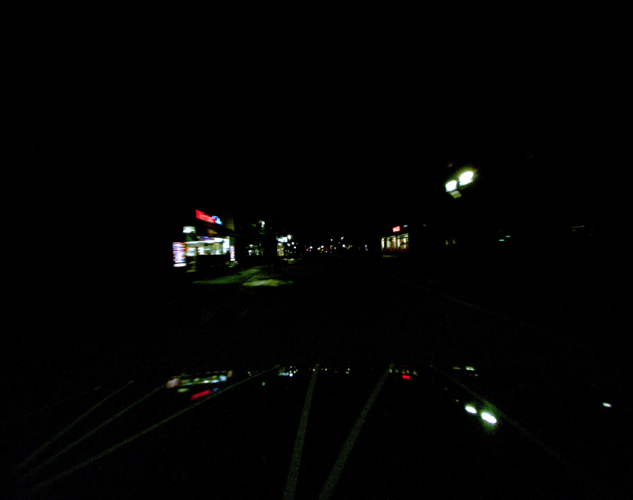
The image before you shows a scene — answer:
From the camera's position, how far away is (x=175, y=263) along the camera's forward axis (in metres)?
11.1

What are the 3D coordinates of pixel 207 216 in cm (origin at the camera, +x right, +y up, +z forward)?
(-724, 238, 1459)

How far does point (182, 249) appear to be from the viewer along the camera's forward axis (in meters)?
11.7

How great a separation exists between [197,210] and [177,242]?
2.81 meters

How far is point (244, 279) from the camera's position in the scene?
13.2m

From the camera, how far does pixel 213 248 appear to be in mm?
18510

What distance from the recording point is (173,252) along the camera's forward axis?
1109 cm

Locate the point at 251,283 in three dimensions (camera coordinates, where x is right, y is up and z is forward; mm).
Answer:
(-3533, -1632, 11904)

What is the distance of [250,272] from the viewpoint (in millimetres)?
17497

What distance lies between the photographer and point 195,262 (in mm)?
13065

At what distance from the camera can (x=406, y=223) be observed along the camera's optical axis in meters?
15.0

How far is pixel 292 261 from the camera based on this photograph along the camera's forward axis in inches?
980

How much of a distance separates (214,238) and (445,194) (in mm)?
22129

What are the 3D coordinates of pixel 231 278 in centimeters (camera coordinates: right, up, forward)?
(-538, -165, 1392)
